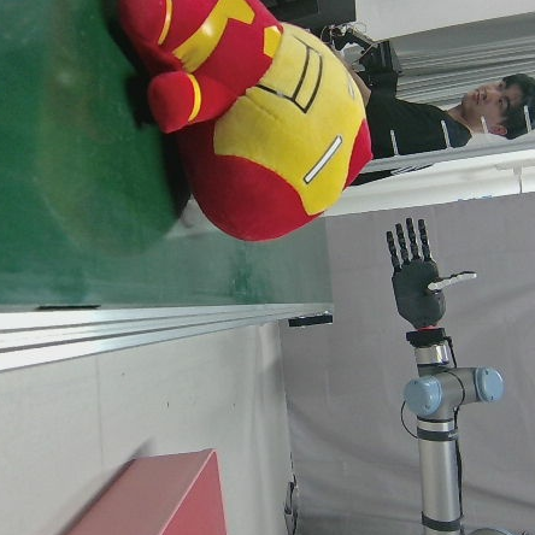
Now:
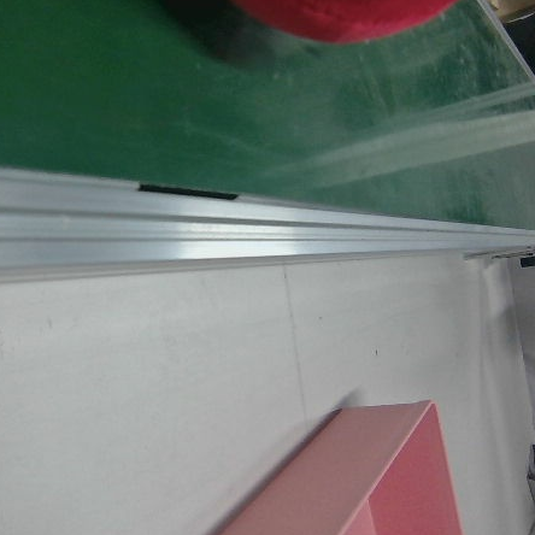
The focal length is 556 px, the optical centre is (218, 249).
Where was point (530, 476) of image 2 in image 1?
[287, 511]
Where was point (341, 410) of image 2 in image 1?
[135, 460]
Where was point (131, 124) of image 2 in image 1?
[36, 262]
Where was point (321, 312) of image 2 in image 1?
[123, 369]
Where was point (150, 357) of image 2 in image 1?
out of view
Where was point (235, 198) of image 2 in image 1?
[97, 307]
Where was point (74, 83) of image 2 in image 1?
[3, 237]
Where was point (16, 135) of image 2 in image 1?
out of view
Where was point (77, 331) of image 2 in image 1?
out of view
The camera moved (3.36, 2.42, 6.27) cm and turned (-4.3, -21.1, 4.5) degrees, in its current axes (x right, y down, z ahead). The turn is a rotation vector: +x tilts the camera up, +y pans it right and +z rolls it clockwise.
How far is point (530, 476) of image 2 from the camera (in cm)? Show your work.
Match in image 1: (287, 511)
Lens distortion: small
Without the rotation = (287, 511) rotated by (4.3, 21.1, -4.5) degrees = (531, 476)
Disparity in x = 531 - 530 = 1 px, too small to triangulate
Estimated depth ≈ 140.0 cm
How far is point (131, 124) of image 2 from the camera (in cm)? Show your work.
Match in image 1: (36, 262)
Lens distortion: small
Without the rotation = (36, 262) rotated by (4.3, 21.1, -4.5) degrees = (247, 226)
Disparity in x = 247 - 131 = 116 px
Pixels from centre = 247 - 218 = 29 px
Depth = (focal length * move right - pixels from centre * move ahead) / disparity = (556 * 3.36 - 29 * 6.27) / 116 = (1868.16 - 181.83) / 116 = 1686.33 / 116 = 14.5 cm
